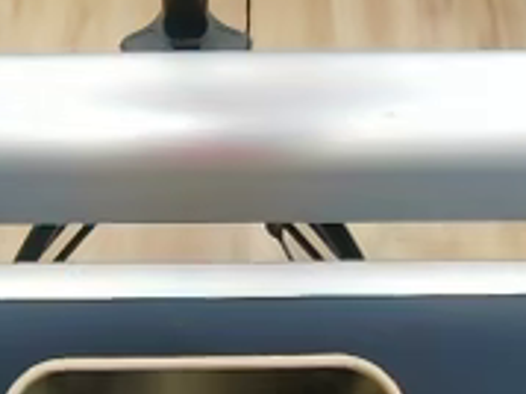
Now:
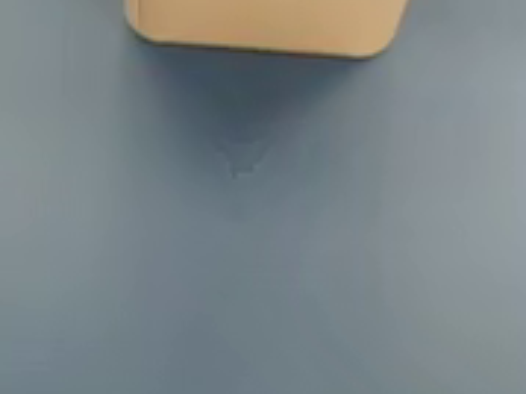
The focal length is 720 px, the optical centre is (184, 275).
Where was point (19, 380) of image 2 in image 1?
out of view
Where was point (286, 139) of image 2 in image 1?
out of view
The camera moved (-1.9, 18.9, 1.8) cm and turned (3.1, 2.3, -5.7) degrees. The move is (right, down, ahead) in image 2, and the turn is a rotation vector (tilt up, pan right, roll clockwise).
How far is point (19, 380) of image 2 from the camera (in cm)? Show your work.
Match in image 1: out of view, so can't triangulate
Depth ≈ 16.2 cm
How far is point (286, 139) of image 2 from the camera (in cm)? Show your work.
Match in image 1: out of view, so can't triangulate
Depth ≈ 19.1 cm
